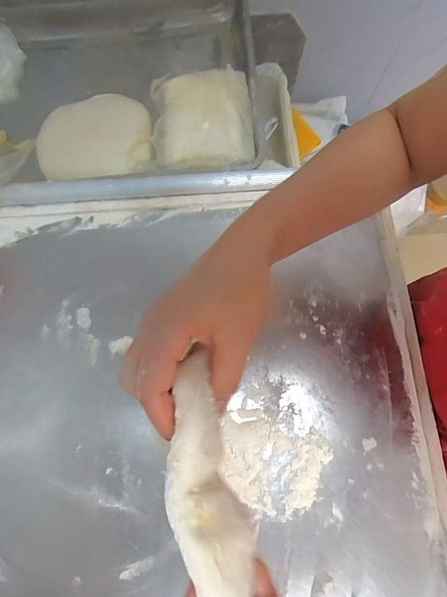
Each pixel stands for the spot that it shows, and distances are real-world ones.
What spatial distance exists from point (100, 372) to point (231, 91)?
507 mm

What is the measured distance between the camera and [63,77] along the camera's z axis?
28.12 inches

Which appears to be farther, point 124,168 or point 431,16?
point 431,16

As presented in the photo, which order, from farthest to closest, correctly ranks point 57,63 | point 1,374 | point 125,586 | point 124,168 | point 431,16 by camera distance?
point 431,16, point 57,63, point 124,168, point 1,374, point 125,586

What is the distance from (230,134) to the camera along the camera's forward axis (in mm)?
599

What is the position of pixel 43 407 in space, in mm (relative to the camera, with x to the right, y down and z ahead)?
(-241, 146, 480)

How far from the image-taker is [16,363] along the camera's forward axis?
1.600 ft

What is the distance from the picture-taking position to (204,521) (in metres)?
0.178

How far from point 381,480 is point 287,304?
260 mm

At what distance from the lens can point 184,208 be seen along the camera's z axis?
1.800ft

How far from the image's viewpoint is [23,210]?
1.753 ft

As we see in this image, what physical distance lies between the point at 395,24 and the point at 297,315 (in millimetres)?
802

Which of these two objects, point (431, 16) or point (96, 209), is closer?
point (96, 209)

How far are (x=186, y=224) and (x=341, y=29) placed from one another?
0.707 meters

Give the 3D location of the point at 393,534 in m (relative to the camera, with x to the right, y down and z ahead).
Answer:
(0.215, 0.299, 0.455)

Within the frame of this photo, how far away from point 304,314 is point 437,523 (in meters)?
0.311

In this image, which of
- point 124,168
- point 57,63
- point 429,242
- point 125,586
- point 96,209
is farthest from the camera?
point 429,242

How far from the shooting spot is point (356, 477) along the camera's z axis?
465 millimetres

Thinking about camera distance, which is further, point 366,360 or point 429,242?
point 429,242

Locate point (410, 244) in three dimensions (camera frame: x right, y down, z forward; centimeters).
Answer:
(72.7, -21.0, 139.5)

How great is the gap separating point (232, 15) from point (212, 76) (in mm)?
168

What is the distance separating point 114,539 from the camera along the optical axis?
0.446m

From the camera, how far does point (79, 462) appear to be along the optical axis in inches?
18.07
